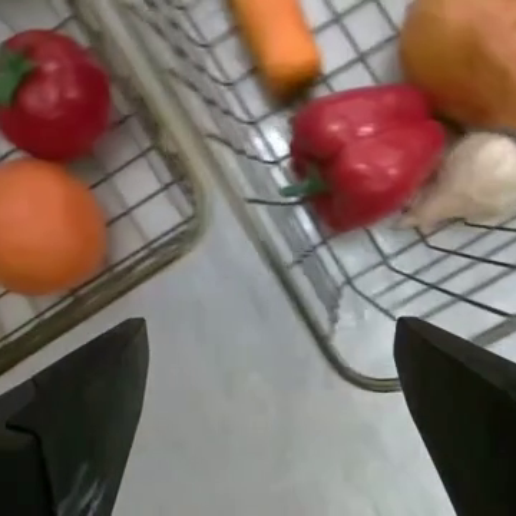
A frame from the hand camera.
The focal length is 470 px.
Which of the orange carrot or the red pepper at (369, 135) has the larger y coordinate if y increases upward in the image? Answer in JSON.
Answer:
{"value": "the orange carrot"}
If the orange carrot had been mistakenly moved to exactly where the red pepper at (369, 135) is, which way would it need to go back in the image, left or right? Answer in JSON.
Answer:
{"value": "left"}
Would moving the gripper leftward in the image take it from the orange carrot toward the red pepper at (369, 135)? Answer in JSON.
Answer:
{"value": "no"}
When handing tools across in bottom-to-top image order, which of the red pepper at (369, 135) or the orange carrot passes over last? Answer in JSON.
Answer:
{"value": "the orange carrot"}
